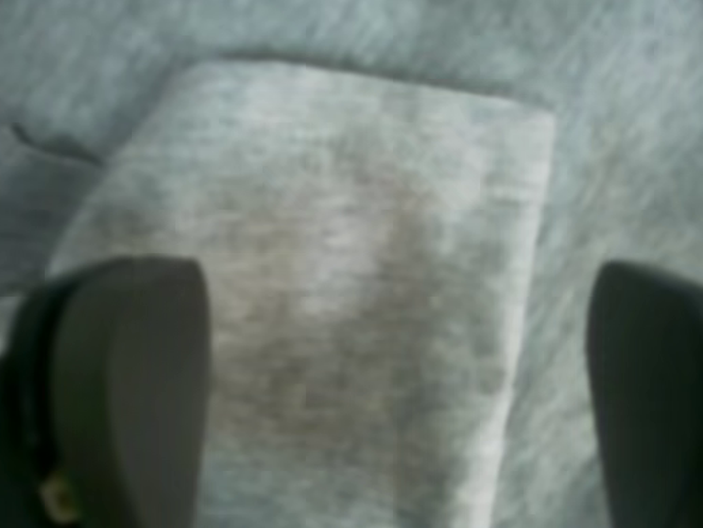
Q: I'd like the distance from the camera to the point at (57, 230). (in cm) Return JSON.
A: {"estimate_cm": 17.1}
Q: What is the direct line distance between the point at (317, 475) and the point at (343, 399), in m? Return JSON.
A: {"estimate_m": 0.018}
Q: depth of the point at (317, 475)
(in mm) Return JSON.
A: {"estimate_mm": 162}
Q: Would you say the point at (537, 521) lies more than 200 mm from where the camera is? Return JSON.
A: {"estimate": false}
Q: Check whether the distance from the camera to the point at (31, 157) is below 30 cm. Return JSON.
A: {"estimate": true}
